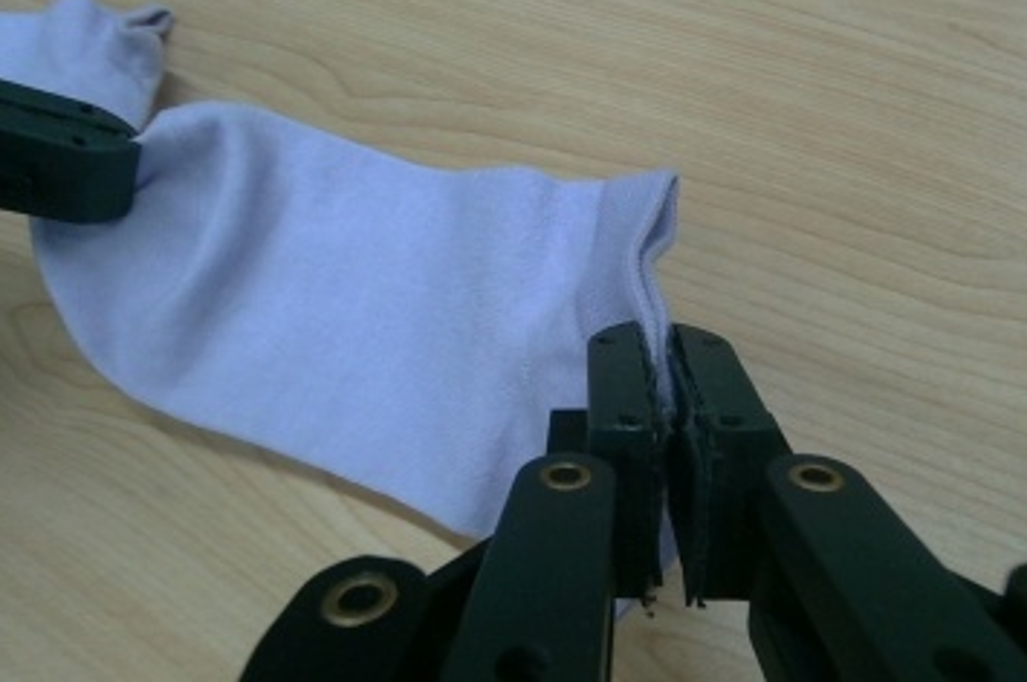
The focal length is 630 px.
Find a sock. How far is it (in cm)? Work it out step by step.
Pixel: (342, 299)
Edges: (321, 467), (369, 152)
Apparent span = sqrt((369 - 321)^2 + (467 - 152)^2) = 319 px
Physical span ≈ 8.3 cm
Depth = focal length * physical span / apparent span = 630 * 8.3 / 319 = 16.4 cm
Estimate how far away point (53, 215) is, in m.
0.142
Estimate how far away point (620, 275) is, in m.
0.113
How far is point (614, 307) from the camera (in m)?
0.114
